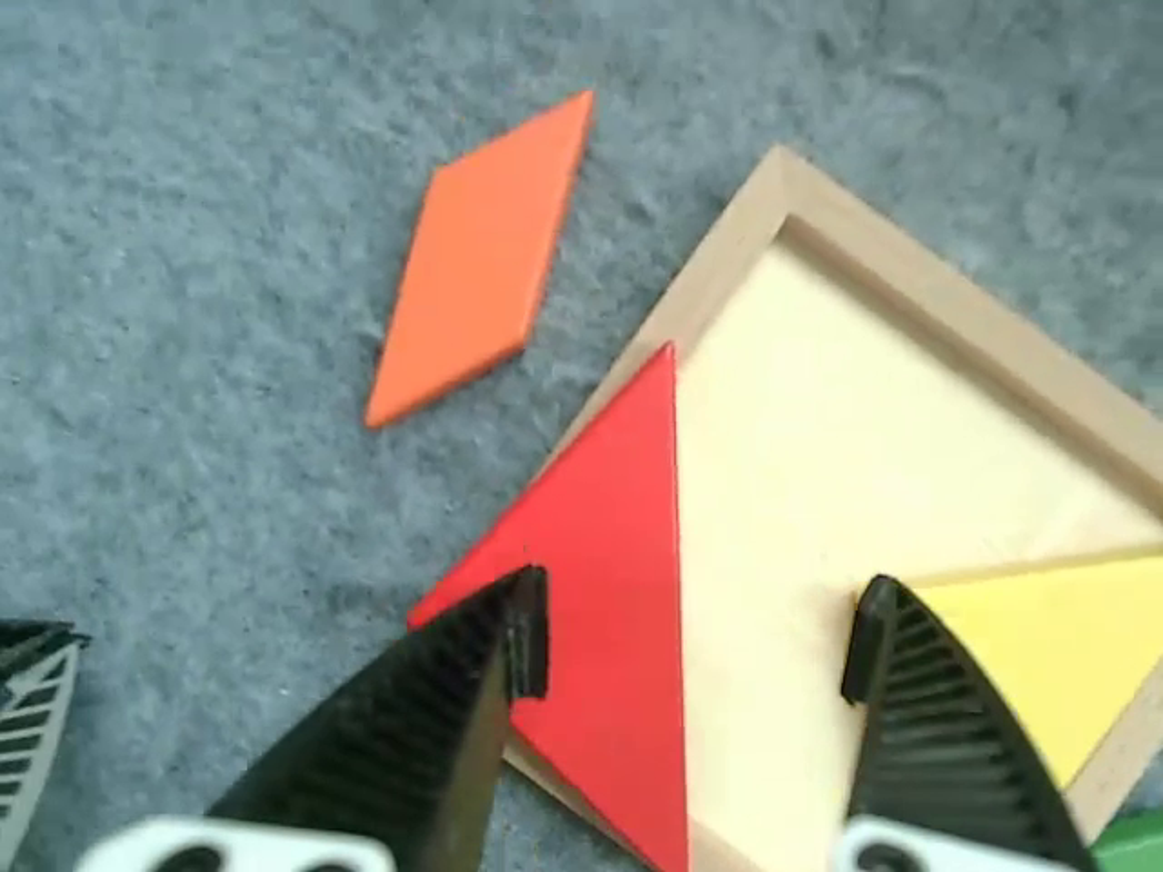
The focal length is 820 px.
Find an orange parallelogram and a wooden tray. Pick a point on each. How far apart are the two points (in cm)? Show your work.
Orange parallelogram: at (482, 255), depth ≈ 15.3 cm
Wooden tray: at (818, 204), depth ≈ 15.2 cm
Offset across the image ≈ 6.3 cm
Depth offset = 15.3 − 15.2 = 0.1 cm
Distance = √(offset across the image² + depth offset²) = √(6.3² + 0.1²) = 6.3 cm
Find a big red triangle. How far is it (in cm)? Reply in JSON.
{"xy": [609, 564], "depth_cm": 14.0}
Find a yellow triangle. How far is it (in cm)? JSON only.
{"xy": [1045, 654], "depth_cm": 14.9}
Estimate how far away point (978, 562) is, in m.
0.156
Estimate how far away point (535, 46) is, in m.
0.163
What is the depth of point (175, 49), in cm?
16.5
